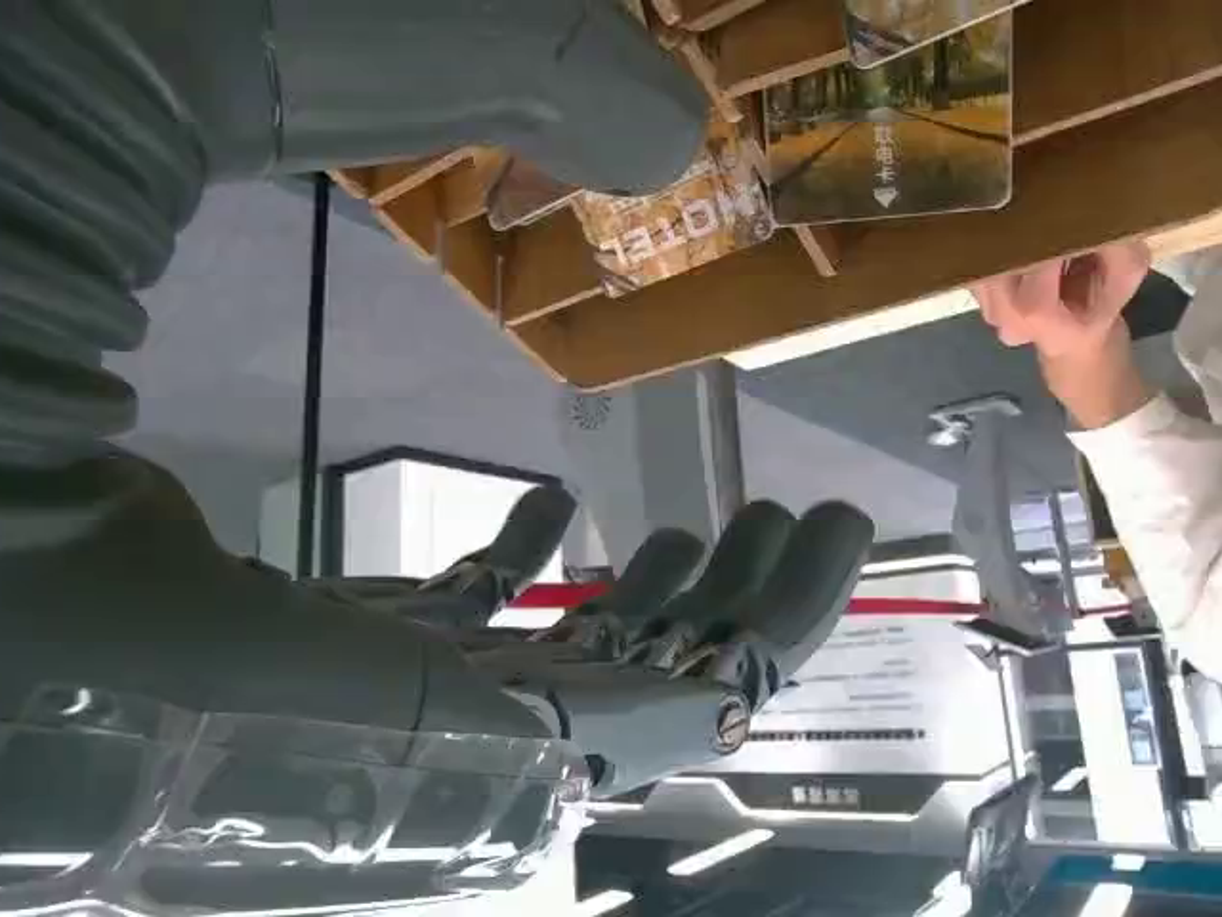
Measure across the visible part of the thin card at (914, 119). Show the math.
True size ≈ 5.7 cm
Edge pixels: (767, 132), (1011, 111)
Size in pixels = sqrt((1011 - 767)^2 + (132 - 111)^2) = 245 px
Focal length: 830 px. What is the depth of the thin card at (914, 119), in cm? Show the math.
Distance = focal length * true size / size in pixels = 830 * 5.7 / 245 = 19.3 cm
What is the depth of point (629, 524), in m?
1.445
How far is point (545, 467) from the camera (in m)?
3.047
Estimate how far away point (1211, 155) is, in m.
0.195
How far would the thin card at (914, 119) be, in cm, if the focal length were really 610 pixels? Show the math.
Distance = focal length * true size / size in pixels = 610 * 5.7 / 245 = 14.2 cm
